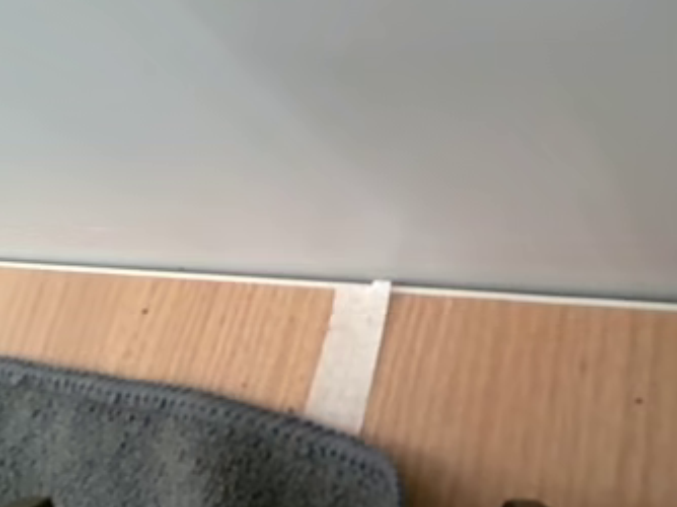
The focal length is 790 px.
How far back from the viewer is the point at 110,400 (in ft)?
0.538

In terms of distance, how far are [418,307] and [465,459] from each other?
0.097 feet

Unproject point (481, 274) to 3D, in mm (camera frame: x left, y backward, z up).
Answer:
(-25, -139, -4)

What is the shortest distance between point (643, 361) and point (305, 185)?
0.062m

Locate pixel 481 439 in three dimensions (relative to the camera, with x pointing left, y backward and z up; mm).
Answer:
(-24, -128, -31)

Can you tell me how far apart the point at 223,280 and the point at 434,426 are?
5.7 cm

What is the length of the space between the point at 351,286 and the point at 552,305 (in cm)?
3.9

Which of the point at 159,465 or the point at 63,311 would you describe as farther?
the point at 63,311

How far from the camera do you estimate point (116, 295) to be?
176 mm

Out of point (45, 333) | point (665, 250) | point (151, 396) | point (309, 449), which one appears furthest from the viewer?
point (45, 333)

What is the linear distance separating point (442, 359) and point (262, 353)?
3.7cm

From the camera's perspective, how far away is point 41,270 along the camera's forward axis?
0.621 ft

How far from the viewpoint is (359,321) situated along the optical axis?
14.7 cm

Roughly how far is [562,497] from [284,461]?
0.049 m

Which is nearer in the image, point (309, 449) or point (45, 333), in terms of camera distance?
point (309, 449)

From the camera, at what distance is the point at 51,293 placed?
0.185m

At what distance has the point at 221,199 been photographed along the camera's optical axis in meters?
0.143

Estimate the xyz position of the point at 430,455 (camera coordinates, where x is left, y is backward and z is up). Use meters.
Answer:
(-0.016, -0.131, -0.034)

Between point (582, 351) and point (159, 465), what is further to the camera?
point (159, 465)

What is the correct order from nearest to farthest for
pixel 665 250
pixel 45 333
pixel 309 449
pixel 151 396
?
pixel 665 250 → pixel 309 449 → pixel 151 396 → pixel 45 333

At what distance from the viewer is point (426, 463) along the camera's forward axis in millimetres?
131

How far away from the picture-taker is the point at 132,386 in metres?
0.163

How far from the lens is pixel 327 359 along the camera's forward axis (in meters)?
0.147
